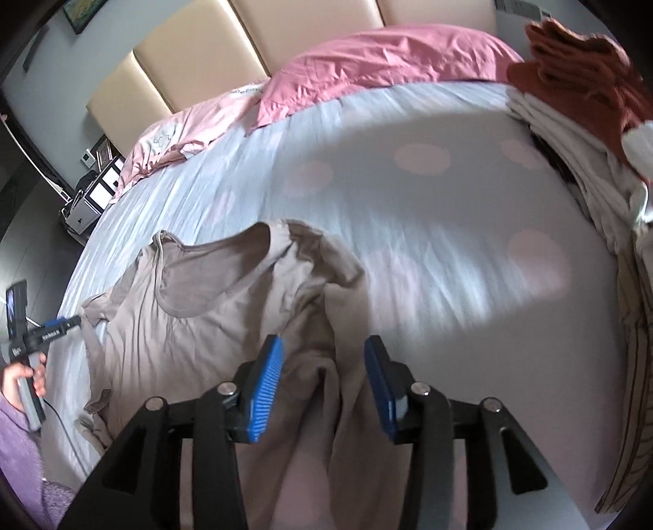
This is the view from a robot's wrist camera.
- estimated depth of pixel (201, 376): 212 mm
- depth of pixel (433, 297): 182 mm
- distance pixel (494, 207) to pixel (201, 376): 335 mm
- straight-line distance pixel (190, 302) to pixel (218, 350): 84 mm
